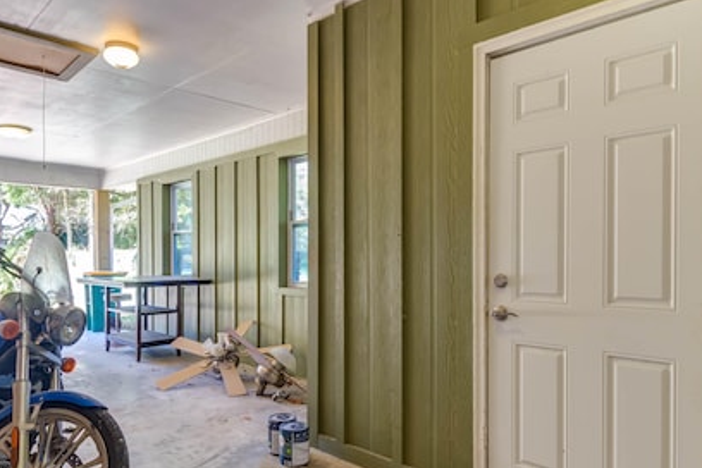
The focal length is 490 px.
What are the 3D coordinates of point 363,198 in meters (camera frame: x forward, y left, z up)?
(2.95, -0.07, 0.20)

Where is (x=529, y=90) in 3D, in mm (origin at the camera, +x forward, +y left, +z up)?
(2303, -776, 625)

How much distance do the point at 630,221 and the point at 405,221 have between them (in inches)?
42.1

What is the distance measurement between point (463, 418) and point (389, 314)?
0.68m

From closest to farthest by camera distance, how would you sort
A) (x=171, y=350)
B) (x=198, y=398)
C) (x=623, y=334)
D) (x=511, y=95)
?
(x=623, y=334)
(x=511, y=95)
(x=198, y=398)
(x=171, y=350)

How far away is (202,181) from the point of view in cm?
639

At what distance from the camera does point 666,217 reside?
1903 millimetres

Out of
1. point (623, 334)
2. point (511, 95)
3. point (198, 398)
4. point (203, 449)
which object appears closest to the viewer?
point (623, 334)

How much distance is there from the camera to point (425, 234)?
2.62 m

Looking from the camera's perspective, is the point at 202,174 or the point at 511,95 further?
the point at 202,174

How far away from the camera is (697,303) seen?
5.96ft

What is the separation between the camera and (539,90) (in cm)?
227

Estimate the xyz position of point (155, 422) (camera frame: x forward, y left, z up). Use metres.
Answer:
(3.49, 1.47, -1.41)

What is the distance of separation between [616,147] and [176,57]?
3110 millimetres

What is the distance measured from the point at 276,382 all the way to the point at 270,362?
7.6 inches

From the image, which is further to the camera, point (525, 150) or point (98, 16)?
point (98, 16)

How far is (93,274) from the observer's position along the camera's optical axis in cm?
692

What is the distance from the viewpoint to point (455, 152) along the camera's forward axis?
8.17 feet

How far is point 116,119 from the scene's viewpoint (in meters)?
5.34

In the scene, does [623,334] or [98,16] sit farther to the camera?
[98,16]

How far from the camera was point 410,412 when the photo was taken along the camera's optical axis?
262 centimetres

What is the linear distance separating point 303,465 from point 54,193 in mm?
11412

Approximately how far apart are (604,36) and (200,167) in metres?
5.25
